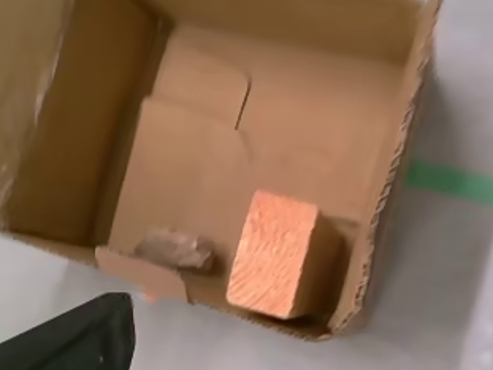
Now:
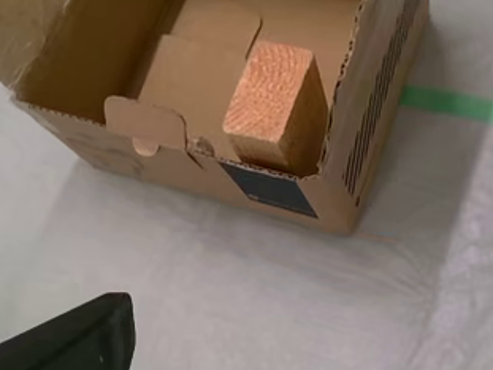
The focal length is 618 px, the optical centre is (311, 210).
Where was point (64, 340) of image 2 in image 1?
on the gripper
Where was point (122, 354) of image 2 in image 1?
on the gripper
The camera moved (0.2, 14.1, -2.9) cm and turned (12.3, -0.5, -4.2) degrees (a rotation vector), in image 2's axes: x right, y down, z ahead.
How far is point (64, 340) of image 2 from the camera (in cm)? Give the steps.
In image 1: it moves with the camera, so can't triangulate
Estimated depth ≈ 8.4 cm
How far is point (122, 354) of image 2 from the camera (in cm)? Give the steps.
In image 1: it moves with the camera, so can't triangulate
Estimated depth ≈ 10.2 cm
